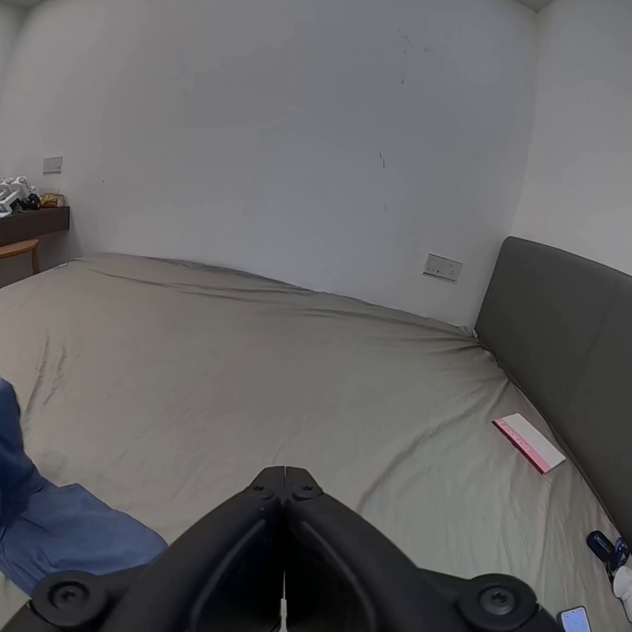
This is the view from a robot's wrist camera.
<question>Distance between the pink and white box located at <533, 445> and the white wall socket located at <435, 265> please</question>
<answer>Close to 91.2 centimeters.</answer>
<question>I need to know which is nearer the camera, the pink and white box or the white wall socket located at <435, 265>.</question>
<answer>The pink and white box is nearer the lens.</answer>
